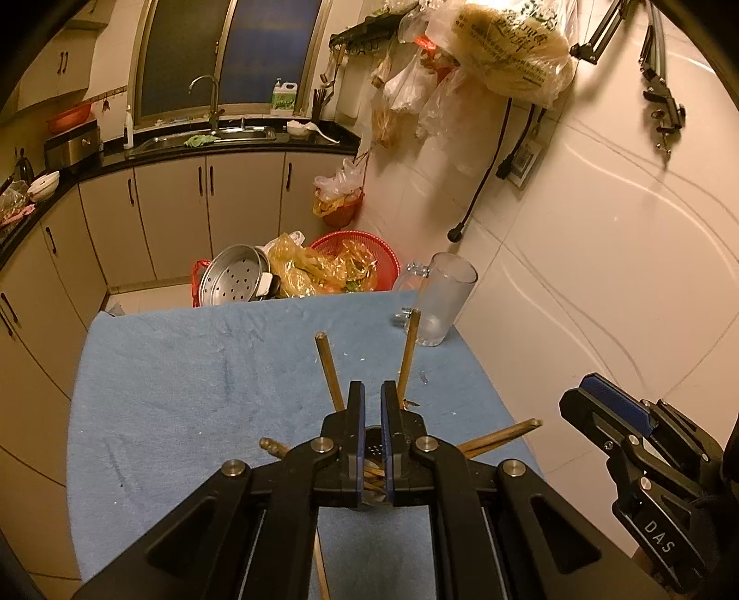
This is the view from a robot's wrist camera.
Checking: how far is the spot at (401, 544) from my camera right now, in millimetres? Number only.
254
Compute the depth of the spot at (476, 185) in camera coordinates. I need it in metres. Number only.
0.579
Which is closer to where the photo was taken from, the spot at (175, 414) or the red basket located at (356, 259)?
spot at (175, 414)
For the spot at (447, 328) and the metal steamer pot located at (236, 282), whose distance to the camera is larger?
metal steamer pot located at (236, 282)
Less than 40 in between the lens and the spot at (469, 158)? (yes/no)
Yes
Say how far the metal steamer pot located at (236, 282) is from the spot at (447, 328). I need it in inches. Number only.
24.0
